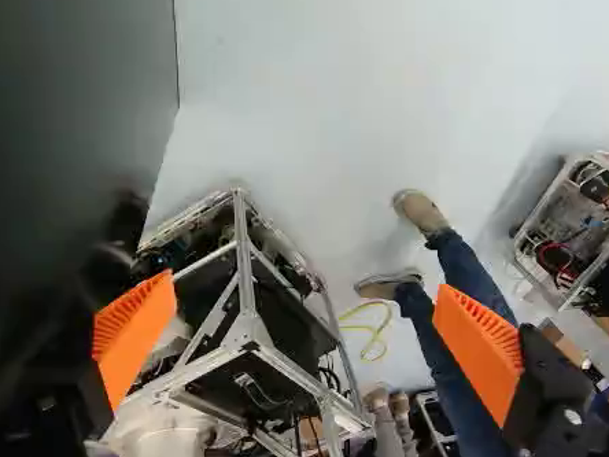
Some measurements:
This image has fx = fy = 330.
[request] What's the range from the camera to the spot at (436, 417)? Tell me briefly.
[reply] Its depth is about 2.242 m.
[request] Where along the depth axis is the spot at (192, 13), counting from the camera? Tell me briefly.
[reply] Around 0.700 m.
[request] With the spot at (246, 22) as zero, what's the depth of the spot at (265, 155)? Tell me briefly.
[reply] The spot at (265, 155) is farther by 0.222 m.
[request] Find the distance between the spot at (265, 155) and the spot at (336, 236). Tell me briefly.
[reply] roughly 0.434 m
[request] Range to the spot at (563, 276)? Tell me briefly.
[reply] About 1.243 m.
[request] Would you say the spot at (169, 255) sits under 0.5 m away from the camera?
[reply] No
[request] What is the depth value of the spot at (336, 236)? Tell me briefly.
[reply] 1.226 m, roughly.
